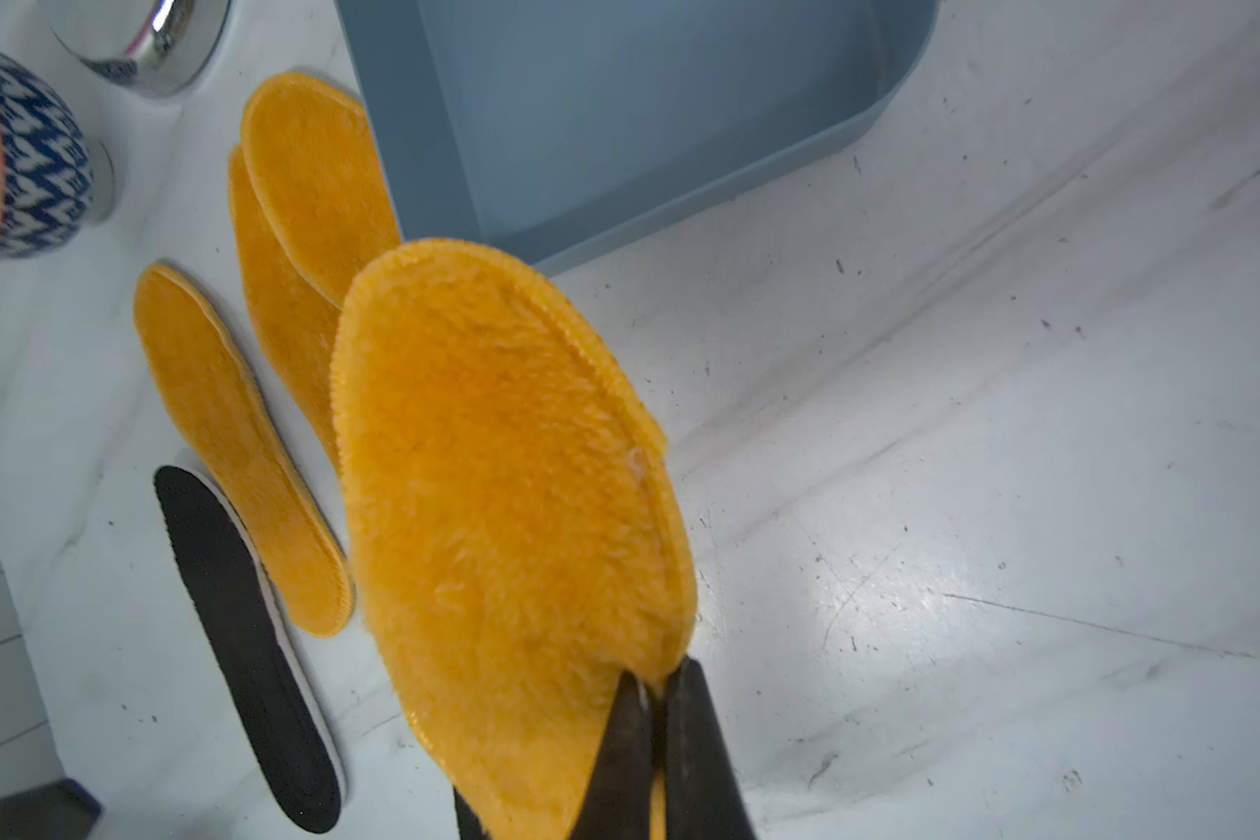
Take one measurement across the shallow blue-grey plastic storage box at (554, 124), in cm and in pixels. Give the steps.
Real size ≈ 18.9 cm
Edge pixels: (371, 124), (871, 124)
Apparent size = 871 - 371 = 500 px
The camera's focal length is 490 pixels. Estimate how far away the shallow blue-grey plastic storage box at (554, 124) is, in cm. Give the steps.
Depth = focal length · real size / apparent size = 490 · 18.9 / 500 = 18.5 cm
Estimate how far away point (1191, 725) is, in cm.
15.7
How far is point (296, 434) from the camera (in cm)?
28.1
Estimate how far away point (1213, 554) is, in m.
0.150
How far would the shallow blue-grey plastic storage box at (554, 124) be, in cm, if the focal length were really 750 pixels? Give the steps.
Depth = focal length · real size / apparent size = 750 · 18.9 / 500 = 28.3 cm
